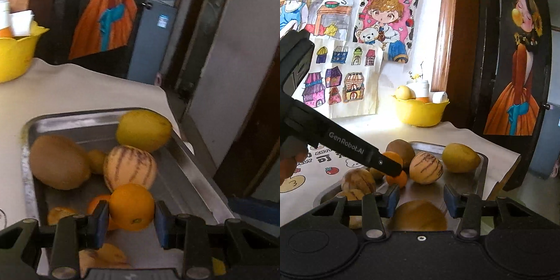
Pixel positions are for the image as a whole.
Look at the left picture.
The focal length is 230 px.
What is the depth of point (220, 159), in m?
1.199
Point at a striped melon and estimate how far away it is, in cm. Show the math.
Position in the image: (131, 167)
Edges: (103, 170), (156, 166)
Span in pixels = √((156 - 103)² + (170 - 166)²) = 53 px
Actual span ≈ 5.2 cm
Distance from the camera = focal length × actual span / span in pixels = 230 × 5.2 / 53 = 22.6 cm
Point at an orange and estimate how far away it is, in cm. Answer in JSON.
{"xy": [132, 206], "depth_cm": 14.3}
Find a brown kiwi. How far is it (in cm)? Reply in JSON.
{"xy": [58, 165], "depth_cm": 20.3}
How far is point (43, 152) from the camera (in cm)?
20.4
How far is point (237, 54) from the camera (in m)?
1.112
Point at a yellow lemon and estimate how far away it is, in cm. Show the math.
Position in the image: (144, 130)
Edges: (119, 122), (170, 137)
Span in pixels = √((170 - 119)² + (137 - 122)²) = 53 px
Actual span ≈ 6.5 cm
Distance from the camera = focal length × actual span / span in pixels = 230 × 6.5 / 53 = 28.2 cm
